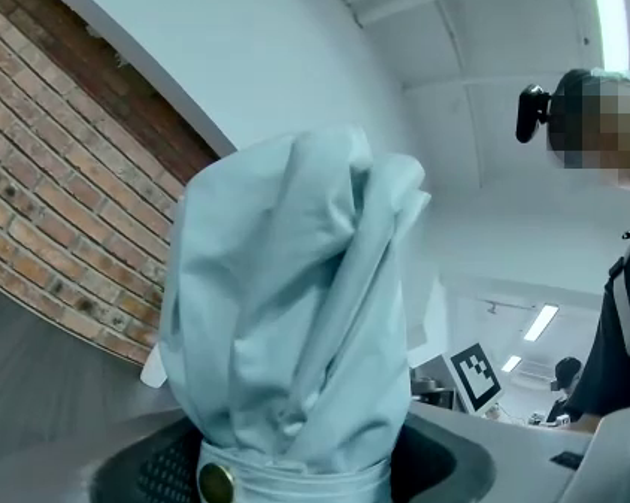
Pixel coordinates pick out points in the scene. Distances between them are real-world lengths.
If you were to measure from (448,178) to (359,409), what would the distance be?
2.634 m

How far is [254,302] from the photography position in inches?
2.68

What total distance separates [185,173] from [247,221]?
0.714 metres

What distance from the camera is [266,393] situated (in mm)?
63

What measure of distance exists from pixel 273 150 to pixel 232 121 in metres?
0.668

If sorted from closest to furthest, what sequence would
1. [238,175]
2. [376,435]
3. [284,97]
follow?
[376,435], [238,175], [284,97]

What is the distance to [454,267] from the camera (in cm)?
170.6

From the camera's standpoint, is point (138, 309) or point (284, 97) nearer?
point (138, 309)

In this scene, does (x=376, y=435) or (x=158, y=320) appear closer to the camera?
(x=376, y=435)

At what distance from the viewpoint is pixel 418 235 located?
1964 mm

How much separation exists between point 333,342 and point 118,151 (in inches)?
29.64

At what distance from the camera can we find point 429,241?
1.989 meters

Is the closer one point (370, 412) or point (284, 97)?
point (370, 412)

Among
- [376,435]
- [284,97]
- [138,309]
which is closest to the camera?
[376,435]

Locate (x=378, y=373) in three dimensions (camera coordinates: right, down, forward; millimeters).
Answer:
(22, 40, 66)

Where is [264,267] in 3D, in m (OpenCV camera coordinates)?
(-0.016, 0.005, 0.071)

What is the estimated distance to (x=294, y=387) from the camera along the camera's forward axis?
6.3 cm

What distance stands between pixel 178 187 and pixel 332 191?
712mm

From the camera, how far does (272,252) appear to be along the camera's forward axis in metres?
0.072

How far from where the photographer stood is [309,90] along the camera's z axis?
86.9cm

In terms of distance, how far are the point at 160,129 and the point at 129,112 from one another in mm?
106

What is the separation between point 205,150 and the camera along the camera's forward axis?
684 millimetres

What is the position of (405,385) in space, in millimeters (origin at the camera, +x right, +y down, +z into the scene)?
(34, 48, 70)
